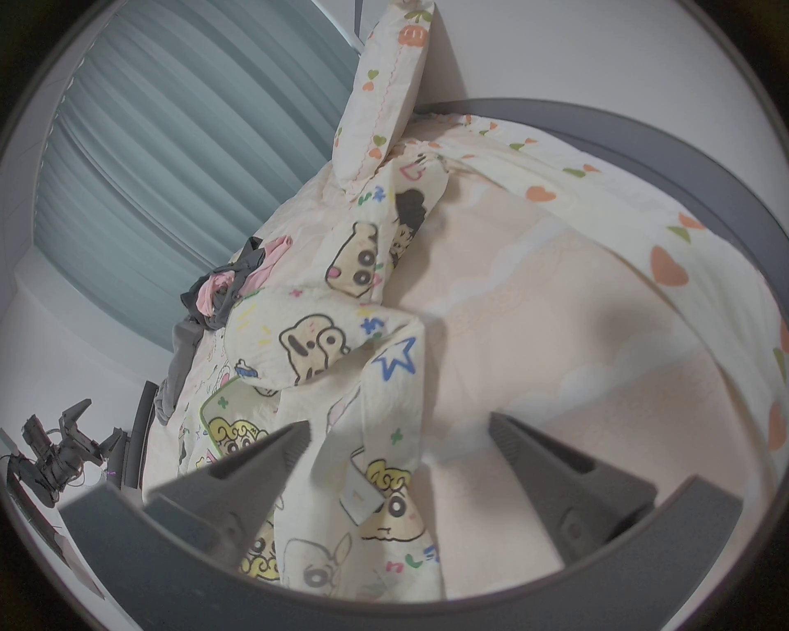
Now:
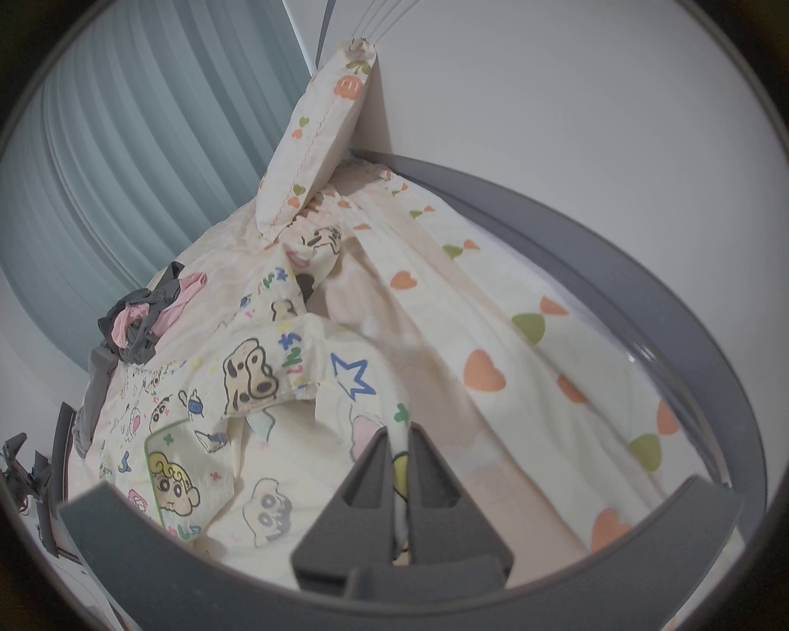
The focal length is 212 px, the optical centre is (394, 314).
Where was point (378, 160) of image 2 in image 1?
[449, 110]
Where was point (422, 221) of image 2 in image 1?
[528, 151]
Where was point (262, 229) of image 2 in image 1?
[344, 185]
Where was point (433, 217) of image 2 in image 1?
[538, 147]
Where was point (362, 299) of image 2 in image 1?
[500, 212]
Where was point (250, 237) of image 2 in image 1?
[330, 197]
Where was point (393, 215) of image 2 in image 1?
[492, 149]
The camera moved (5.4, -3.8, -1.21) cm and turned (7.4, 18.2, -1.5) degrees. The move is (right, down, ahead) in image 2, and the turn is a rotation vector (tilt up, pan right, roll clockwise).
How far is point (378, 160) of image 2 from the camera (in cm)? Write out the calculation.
In image 1: (449, 110)
Lens distortion: too large to triangulate
Estimated depth ≈ 50.2 cm
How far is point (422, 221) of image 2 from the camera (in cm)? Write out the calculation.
In image 1: (528, 151)
Lens distortion: too large to triangulate
Estimated depth ≈ 24.9 cm
